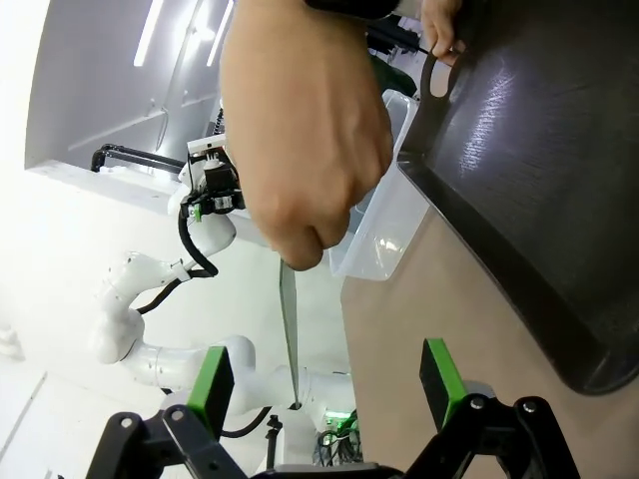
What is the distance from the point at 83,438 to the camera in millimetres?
2155

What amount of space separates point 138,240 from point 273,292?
2.674ft

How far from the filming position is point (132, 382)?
7.811 feet

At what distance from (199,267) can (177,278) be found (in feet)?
0.21

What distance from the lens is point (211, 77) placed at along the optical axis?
5.24 metres

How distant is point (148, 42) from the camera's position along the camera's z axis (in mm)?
2592

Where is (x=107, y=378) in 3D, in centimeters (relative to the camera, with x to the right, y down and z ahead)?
(-169.1, 103.7, 237.7)

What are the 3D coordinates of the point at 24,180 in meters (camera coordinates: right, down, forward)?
(-1.778, -0.408, 1.608)

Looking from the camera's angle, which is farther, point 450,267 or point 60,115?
point 60,115

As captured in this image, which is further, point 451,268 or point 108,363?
point 108,363

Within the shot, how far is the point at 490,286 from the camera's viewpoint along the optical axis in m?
0.37

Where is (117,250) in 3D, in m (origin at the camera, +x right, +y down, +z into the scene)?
(-1.168, 0.017, 1.845)

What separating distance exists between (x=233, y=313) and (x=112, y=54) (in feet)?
6.96

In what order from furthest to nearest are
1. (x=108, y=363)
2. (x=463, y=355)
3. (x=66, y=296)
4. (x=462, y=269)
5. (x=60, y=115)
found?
(x=66, y=296)
(x=60, y=115)
(x=108, y=363)
(x=462, y=269)
(x=463, y=355)

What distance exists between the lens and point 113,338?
747 mm

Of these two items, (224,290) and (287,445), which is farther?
(224,290)

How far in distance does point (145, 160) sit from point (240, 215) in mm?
698

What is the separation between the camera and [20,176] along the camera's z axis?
1595mm

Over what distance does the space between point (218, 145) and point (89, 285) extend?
1.88 m

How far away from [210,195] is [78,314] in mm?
2122

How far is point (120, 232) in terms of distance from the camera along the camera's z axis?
1792 millimetres

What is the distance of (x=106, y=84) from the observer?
221.3 centimetres

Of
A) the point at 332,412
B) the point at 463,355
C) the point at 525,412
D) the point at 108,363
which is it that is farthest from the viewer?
the point at 332,412
